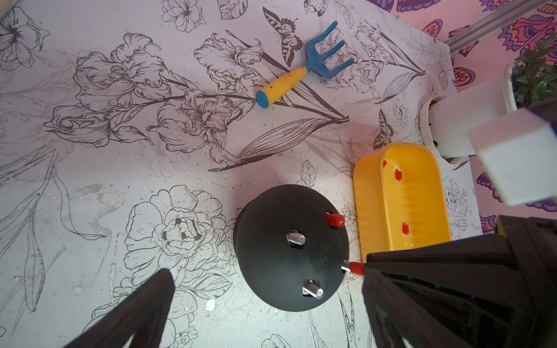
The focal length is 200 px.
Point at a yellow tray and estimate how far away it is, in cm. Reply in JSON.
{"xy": [393, 203], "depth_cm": 38.8}
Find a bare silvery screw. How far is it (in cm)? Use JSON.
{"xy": [310, 289], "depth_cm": 15.4}
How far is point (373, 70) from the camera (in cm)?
42.5
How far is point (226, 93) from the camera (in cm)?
27.1
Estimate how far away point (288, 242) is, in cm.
16.0
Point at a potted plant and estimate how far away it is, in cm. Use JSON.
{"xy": [461, 114], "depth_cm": 41.1}
